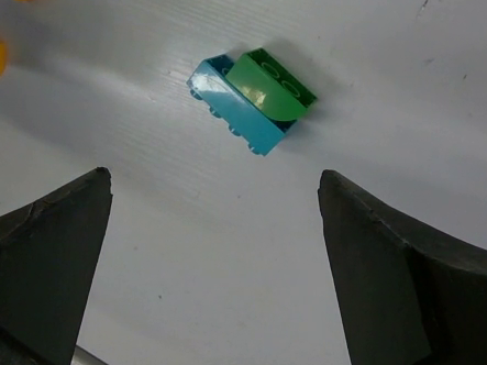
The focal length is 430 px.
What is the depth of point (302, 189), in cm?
27.8
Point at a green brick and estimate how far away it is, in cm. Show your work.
Position in the image: (262, 79)
Edges: (238, 58), (301, 115)
Size in pixels = sqrt((301 - 238)^2 + (115 - 58)^2) = 85 px
Real size: about 4.6 cm
Distance from the camera = focal length * real size / size in pixels = 430 * 4.6 / 85 = 23.3 cm
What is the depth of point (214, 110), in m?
0.253
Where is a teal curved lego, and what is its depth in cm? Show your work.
Position in the image: (209, 85)
Edges: (199, 65), (278, 143)
Size in pixels = sqrt((278 - 199)^2 + (143 - 65)^2) = 111 px
Real size: about 6.3 cm
Distance from the camera = focal length * real size / size in pixels = 430 * 6.3 / 111 = 24.4 cm
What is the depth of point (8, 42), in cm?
33.9
